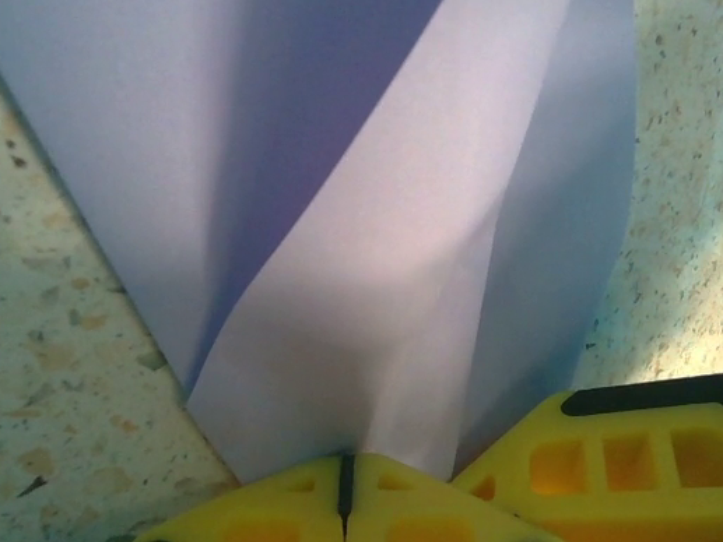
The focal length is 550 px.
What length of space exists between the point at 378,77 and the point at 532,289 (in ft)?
0.187

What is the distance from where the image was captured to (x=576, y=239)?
0.375 feet

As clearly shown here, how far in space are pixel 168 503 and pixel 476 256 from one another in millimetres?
62

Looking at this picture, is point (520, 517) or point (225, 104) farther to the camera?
point (520, 517)

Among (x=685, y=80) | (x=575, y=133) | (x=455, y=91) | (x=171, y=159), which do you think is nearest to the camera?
(x=171, y=159)

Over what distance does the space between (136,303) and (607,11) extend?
9.4cm

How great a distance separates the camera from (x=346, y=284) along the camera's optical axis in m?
0.077

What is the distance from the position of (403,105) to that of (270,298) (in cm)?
3.2

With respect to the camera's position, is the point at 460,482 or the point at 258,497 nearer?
the point at 258,497

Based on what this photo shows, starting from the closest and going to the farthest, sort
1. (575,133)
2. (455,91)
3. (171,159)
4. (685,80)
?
(171,159), (455,91), (575,133), (685,80)

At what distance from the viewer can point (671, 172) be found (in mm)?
136

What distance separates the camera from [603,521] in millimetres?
88

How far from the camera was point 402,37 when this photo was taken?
0.073 m

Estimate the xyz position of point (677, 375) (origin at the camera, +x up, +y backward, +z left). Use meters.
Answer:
(-0.033, -0.174, -0.100)

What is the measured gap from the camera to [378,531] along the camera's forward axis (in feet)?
0.212

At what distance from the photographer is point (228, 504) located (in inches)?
2.77

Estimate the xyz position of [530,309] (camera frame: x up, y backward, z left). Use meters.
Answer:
(-0.008, -0.111, -0.034)

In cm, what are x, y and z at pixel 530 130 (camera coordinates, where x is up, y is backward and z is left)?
(2.4, -9.5, -2.9)

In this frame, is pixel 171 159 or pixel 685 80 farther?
pixel 685 80

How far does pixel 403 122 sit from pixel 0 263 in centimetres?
5.2

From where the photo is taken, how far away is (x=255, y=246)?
0.223 feet

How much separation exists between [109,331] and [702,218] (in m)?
0.155

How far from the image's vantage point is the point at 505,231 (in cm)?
9.9
